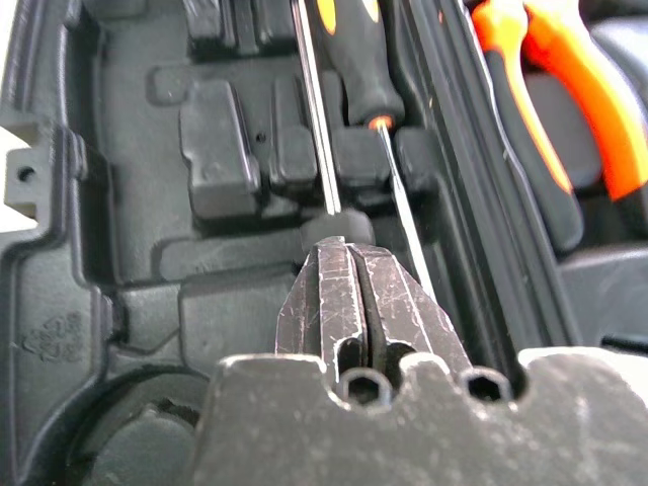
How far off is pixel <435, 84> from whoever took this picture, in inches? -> It's 5.4 inches away.
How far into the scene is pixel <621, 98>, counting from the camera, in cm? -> Depth: 14.2 centimetres.
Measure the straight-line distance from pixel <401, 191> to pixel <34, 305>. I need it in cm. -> About 11.3 centimetres, straight-line.
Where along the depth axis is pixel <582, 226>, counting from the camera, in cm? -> Around 12.8 centimetres.
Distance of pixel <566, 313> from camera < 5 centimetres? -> no
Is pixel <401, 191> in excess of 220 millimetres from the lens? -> no
